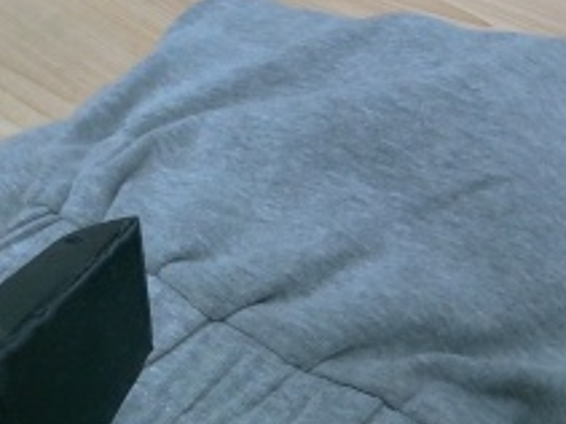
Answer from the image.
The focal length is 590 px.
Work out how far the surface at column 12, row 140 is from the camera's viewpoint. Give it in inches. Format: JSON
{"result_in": 8.5}
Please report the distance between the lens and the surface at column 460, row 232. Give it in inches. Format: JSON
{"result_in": 5.7}
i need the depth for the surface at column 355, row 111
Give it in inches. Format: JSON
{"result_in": 6.5}
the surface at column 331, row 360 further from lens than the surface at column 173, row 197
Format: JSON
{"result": false}
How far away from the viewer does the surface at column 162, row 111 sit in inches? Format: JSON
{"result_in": 8.5}
